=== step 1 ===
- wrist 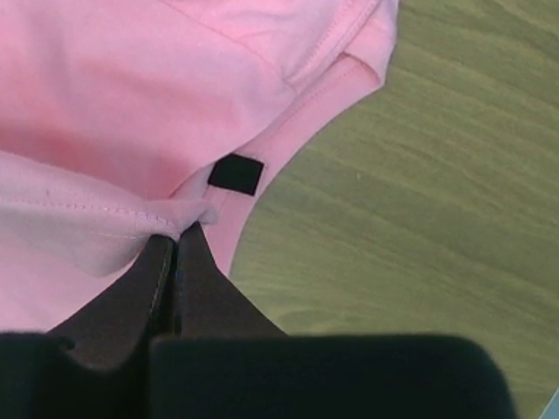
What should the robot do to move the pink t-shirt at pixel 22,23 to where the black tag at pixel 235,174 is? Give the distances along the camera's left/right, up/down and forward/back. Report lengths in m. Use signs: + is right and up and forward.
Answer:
(0.086, -0.061, 0.019)
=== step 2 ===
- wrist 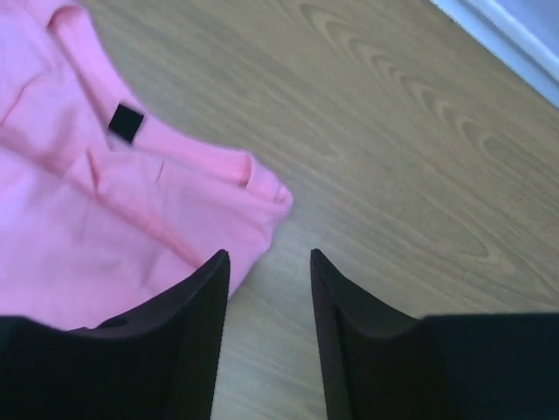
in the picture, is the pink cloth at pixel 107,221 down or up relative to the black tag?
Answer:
down
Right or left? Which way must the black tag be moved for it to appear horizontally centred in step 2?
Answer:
right
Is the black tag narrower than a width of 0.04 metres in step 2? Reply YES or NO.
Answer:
YES
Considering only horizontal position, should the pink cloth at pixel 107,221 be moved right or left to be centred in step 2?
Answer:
right
